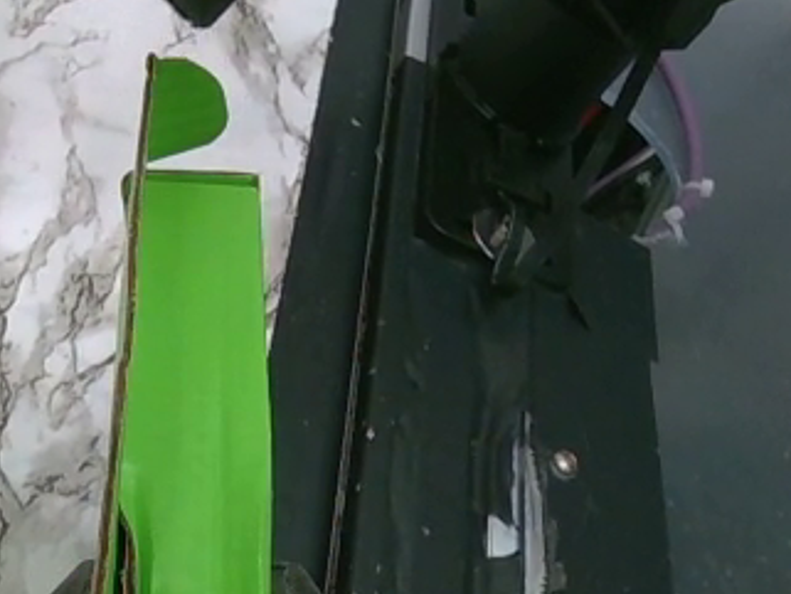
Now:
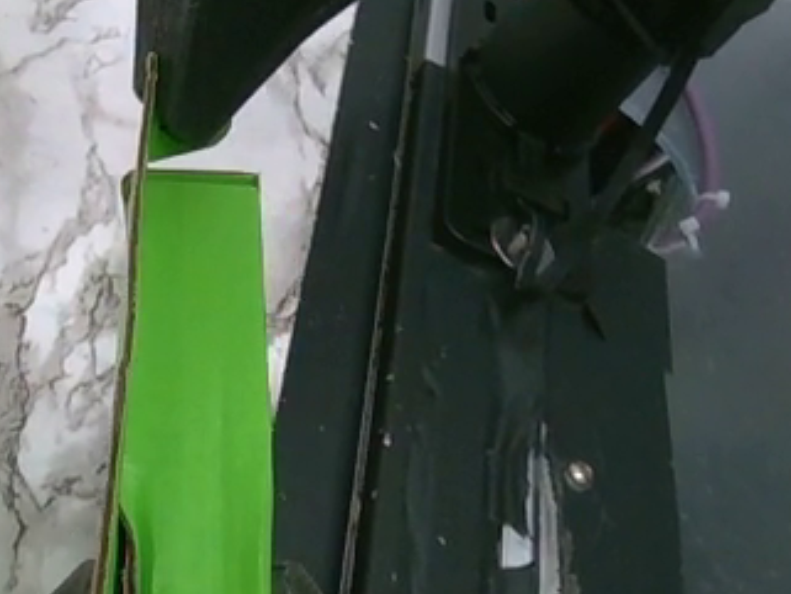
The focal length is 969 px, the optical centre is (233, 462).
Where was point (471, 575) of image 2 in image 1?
[457, 564]
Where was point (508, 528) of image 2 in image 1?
[494, 518]
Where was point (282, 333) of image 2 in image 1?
[267, 329]
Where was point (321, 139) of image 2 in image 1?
[301, 136]
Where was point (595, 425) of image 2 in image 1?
[579, 413]
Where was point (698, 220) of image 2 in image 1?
[683, 209]
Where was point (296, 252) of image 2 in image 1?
[277, 248]
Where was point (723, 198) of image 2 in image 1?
[707, 186]
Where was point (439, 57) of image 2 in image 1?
[420, 54]
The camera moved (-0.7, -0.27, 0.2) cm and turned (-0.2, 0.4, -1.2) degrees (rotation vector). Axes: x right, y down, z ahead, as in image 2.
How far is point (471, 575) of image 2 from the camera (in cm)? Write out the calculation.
In image 1: (457, 564)
Lens distortion: small
Without the rotation = (457, 564) rotated by (0.2, -0.4, 1.2) degrees = (448, 565)
Shift in x = 448 − 471 = -23 px
Pixels from centre = 448 − 233 = 215 px
Depth = (focal length × move right − pixels from centre × move ahead) ÷ shift = (969 × (-0.7) − 215 × 0.2) ÷ (-23) = (-678.3 − 43) ÷ (-23) = -721.3 ÷ (-23) = 31.4 cm
